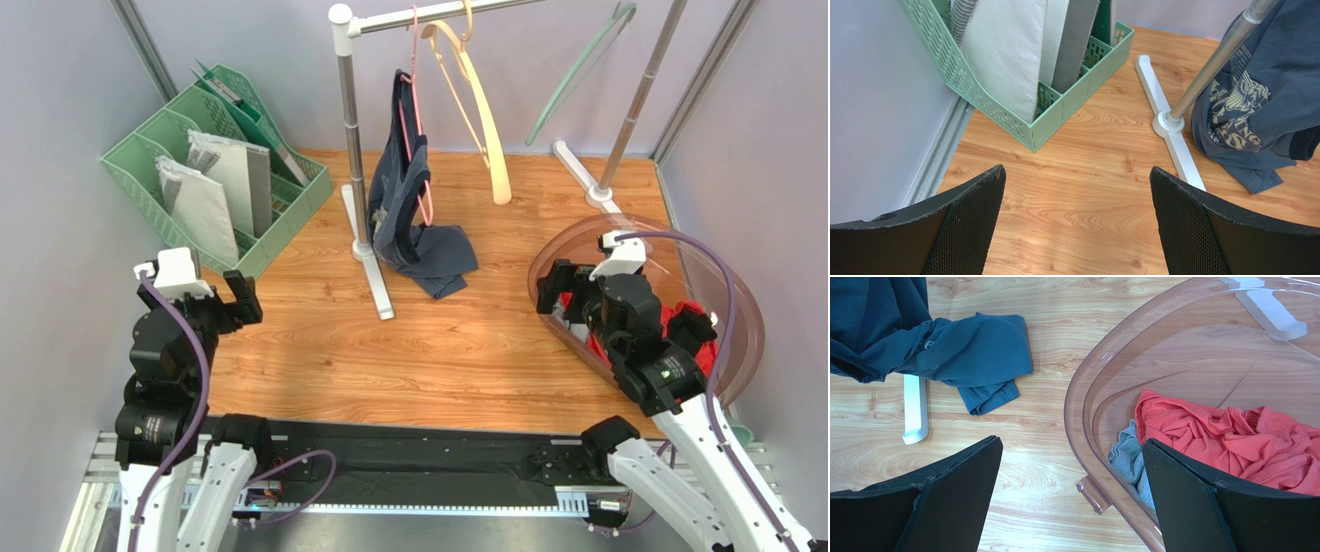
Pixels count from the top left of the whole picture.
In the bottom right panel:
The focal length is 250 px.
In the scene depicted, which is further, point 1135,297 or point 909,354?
point 1135,297

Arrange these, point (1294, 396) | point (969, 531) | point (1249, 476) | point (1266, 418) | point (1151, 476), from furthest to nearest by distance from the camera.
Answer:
point (1294, 396) → point (1266, 418) → point (1249, 476) → point (1151, 476) → point (969, 531)

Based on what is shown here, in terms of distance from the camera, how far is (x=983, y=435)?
15.87 inches

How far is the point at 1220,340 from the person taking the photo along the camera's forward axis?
37.2 centimetres

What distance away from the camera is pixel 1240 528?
6.2cm

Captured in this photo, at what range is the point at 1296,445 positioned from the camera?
26.9cm

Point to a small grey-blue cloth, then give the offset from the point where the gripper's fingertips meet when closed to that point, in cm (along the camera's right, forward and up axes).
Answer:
(1124, 456), offset (6.4, 14.6, -3.4)

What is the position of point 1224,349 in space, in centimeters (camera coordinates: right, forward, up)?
(22.9, 36.6, 9.6)

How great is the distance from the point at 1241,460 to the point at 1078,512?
0.680ft

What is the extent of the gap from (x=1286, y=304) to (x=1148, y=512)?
362mm

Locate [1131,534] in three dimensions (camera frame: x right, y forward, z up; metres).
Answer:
(0.078, 0.319, -0.158)

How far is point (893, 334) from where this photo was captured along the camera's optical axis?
1.127 ft

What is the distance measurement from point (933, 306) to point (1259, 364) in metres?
0.61

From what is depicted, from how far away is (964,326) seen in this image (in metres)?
0.38

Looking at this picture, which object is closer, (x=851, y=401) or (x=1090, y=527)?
(x=1090, y=527)

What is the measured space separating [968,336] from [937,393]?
0.436 feet

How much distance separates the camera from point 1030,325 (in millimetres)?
451

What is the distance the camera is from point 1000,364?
40.0 cm
